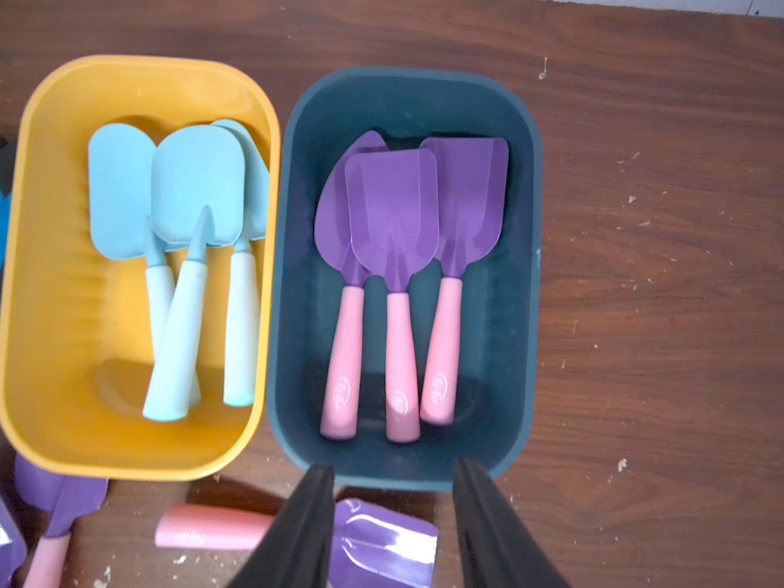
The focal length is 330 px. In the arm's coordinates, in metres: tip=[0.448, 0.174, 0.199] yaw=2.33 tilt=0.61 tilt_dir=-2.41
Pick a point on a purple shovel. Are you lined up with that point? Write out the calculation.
Purple shovel: at (392, 180)
Going straight down, the gripper lands at: (376, 394)
Gap right in the picture ≈ 0.012 m
Gap up in the picture ≈ 0.152 m
Picture right, in the arm's axes = (cos(yaw), sin(yaw)) = (cos(2.33), sin(2.33)) = (-0.688, 0.725)
Picture up, in the arm's axes = (-sin(yaw), cos(yaw)) = (-0.725, -0.688)
Move = gap right × picture right + gap up × picture up = 0.012 × (-0.688, 0.725) + 0.152 × (-0.725, -0.688) = (-0.118, -0.096) m
Goal = tip + move = (0.448, 0.174) + (-0.118, -0.096) = (0.330, 0.078) m
Distance to move = √((-0.118)² + (-0.096)²) = 0.152 m
Lined up (within 0.02 m)? 0.152 ≥ 0.02, so no
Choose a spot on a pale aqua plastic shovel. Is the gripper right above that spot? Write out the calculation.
Pale aqua plastic shovel: at (197, 159)
Going straight down, the gripper lands at: (376, 394)
Gap right in the picture ≈ -0.137 m
Gap up in the picture ≈ 0.166 m
Picture right, in the arm's axes = (cos(yaw), sin(yaw)) = (cos(2.33), sin(2.33)) = (-0.688, 0.725)
Picture up, in the arm's axes = (-sin(yaw), cos(yaw)) = (-0.725, -0.688)
Move = gap right × picture right + gap up × picture up = -0.137 × (-0.688, 0.725) + 0.166 × (-0.725, -0.688) = (-0.026, -0.214) m
Goal = tip + move = (0.448, 0.174) + (-0.026, -0.214) = (0.422, -0.040) m
Distance to move = √((-0.026)² + (-0.214)²) = 0.216 m
Lined up (within 0.02 m)? 0.216 ≥ 0.02, so no
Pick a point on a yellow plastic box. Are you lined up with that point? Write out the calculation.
Yellow plastic box: at (75, 351)
Going straight down, the gripper lands at: (376, 394)
Gap right in the picture ≈ -0.220 m
Gap up in the picture ≈ 0.031 m
Picture right, in the arm's axes = (cos(yaw), sin(yaw)) = (cos(2.33), sin(2.33)) = (-0.688, 0.725)
Picture up, in the arm's axes = (-sin(yaw), cos(yaw)) = (-0.725, -0.688)
Move = gap right × picture right + gap up × picture up = -0.220 × (-0.688, 0.725) + 0.031 × (-0.725, -0.688) = (0.129, -0.181) m
Goal = tip + move = (0.448, 0.174) + (0.129, -0.181) = (0.577, -0.007) m
Distance to move = √(0.129² + (-0.181)²) = 0.222 m
Lined up (within 0.02 m)? 0.222 ≥ 0.02, so no
